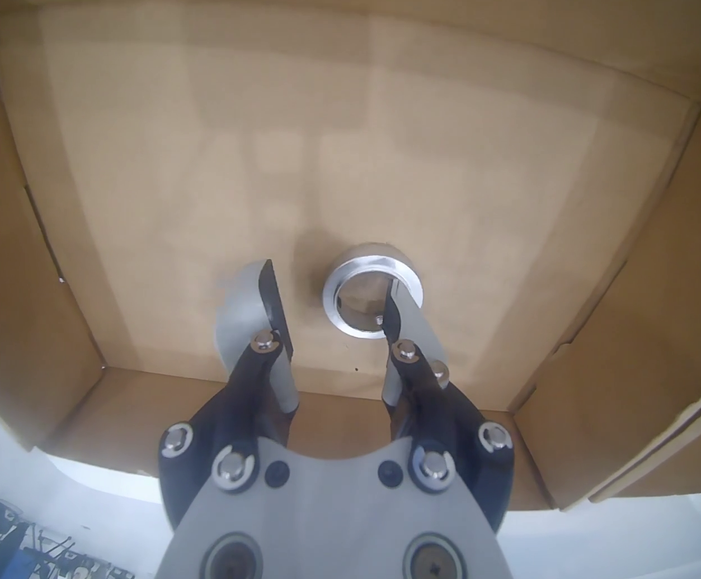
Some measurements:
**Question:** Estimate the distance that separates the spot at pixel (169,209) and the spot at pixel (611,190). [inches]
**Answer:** 8.2

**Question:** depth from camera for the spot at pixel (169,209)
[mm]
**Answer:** 125

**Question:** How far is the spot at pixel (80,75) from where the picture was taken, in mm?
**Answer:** 95

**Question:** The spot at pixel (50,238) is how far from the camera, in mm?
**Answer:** 130

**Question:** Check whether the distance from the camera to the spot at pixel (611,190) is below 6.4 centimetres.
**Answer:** No

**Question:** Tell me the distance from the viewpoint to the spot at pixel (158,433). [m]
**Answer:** 0.154

